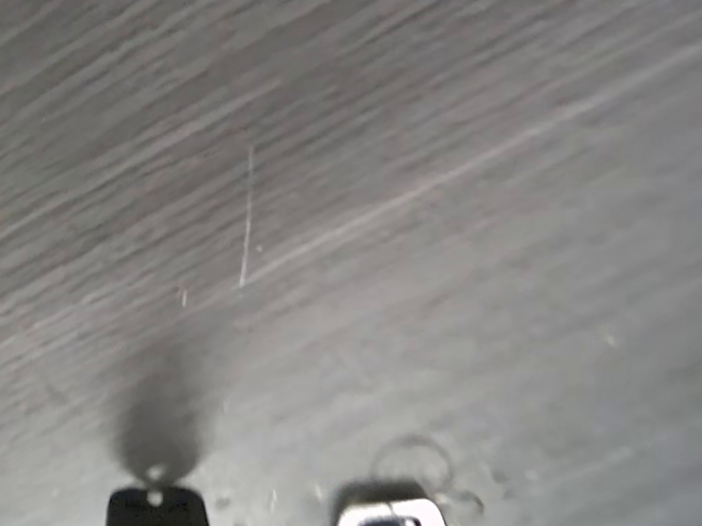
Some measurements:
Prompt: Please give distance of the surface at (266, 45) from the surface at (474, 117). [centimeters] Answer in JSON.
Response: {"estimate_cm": 4.5}

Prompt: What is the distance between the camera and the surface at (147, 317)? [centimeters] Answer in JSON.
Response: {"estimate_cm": 13.6}

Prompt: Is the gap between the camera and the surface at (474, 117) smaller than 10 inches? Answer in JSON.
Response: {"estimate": true}

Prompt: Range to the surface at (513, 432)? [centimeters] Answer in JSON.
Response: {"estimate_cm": 15.9}

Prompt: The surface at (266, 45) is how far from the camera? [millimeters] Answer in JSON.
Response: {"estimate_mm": 132}

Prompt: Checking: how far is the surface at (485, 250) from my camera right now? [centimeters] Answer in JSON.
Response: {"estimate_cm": 15.0}

